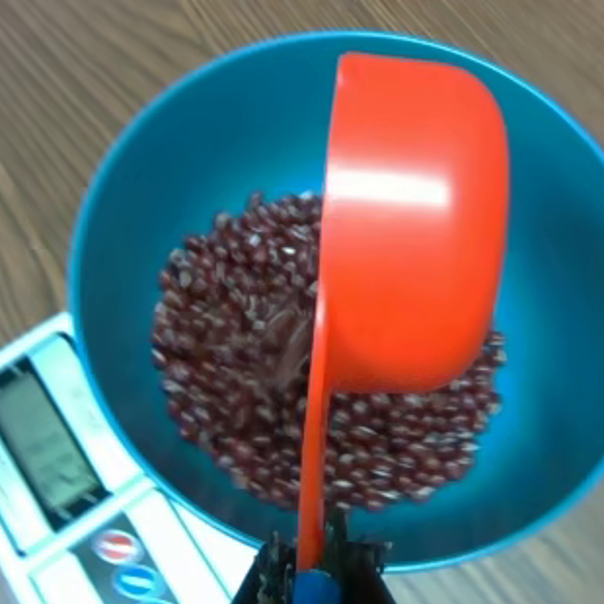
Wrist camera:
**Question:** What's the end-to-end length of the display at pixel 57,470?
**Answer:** Approximately 5.4 cm.

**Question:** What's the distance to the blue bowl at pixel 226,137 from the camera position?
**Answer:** Approximately 21.7 cm.

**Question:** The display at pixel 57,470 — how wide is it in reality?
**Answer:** Approximately 2.2 cm.

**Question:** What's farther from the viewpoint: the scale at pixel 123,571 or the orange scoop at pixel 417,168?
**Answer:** The scale.

